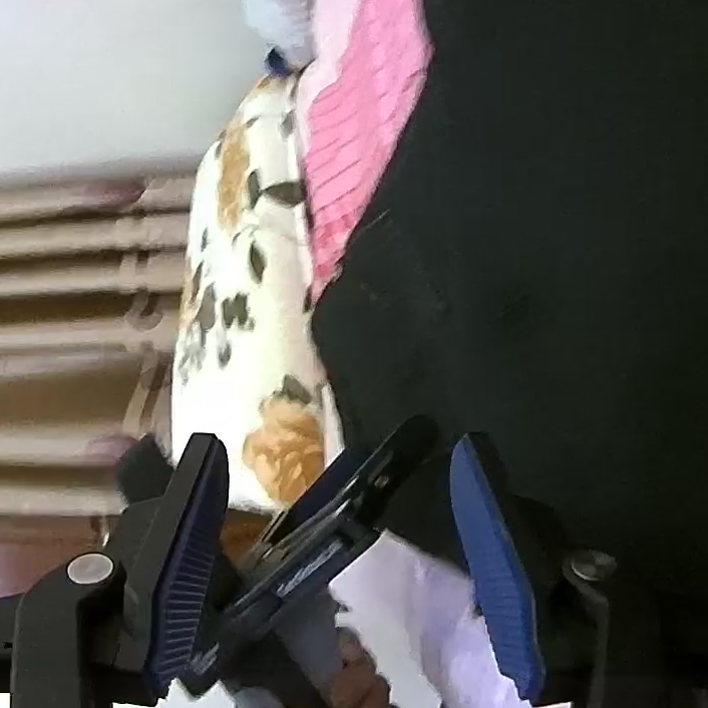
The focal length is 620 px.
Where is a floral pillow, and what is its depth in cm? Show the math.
Pixel: (247, 371)
Edge pixels: (248, 94), (248, 507)
Apparent span = 507 - 94 = 413 px
True span: about 58.6 cm
Distance = focal length * true span / apparent span = 620 * 58.6 / 413 = 88.0 cm
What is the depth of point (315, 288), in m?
0.69
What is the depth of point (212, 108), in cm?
112.0
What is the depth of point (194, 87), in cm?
105.1
